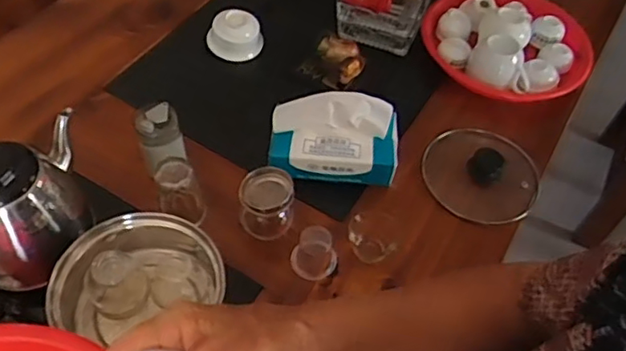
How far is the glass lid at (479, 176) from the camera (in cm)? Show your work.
Opposite edges: (421, 175), (539, 175)
Real size ≈ 15.4 cm
Size in pixels = 539 - 421 = 118 px
Focal length ≈ 590 px
Distance = focal length × real size / size in pixels = 590 × 15.4 / 118 = 77.0 cm
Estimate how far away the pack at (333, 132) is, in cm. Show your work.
Opposite edges: (270, 138), (398, 138)
Real size ≈ 16.1 cm
Size in pixels = 398 - 270 = 128 px
Distance = focal length × real size / size in pixels = 590 × 16.1 / 128 = 74.2 cm
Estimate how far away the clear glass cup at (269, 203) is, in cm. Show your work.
Opposite edges: (266, 166), (266, 240)
Real size ≈ 8.7 cm
Size in pixels = 240 - 166 = 74 px
Distance = focal length × real size / size in pixels = 590 × 8.7 / 74 = 69.4 cm
